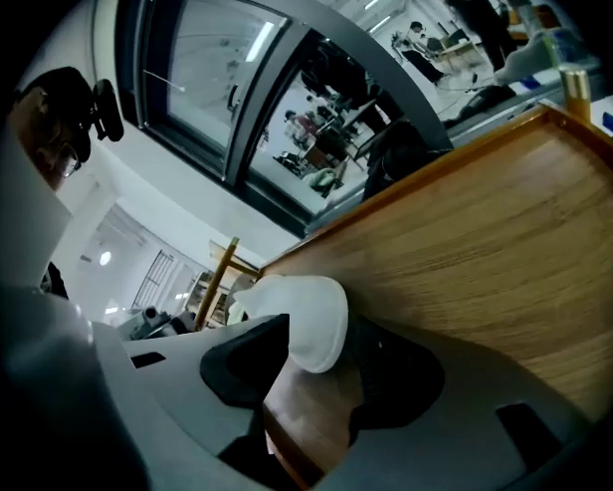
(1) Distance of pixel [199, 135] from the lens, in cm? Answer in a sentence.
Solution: From the viewpoint of this photo, pixel [199, 135] is 73.8 centimetres away.
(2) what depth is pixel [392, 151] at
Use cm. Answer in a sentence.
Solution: The camera sees pixel [392, 151] at a depth of 38.0 centimetres.
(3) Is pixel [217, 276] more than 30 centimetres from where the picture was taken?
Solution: Yes
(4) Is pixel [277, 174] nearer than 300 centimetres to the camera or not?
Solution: Yes
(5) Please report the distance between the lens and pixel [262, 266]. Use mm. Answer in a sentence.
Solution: Pixel [262, 266] appears at a camera distance of 467 millimetres.
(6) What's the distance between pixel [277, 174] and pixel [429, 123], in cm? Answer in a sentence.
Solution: Measured point to point, pixel [277, 174] and pixel [429, 123] are 99.0 centimetres apart.
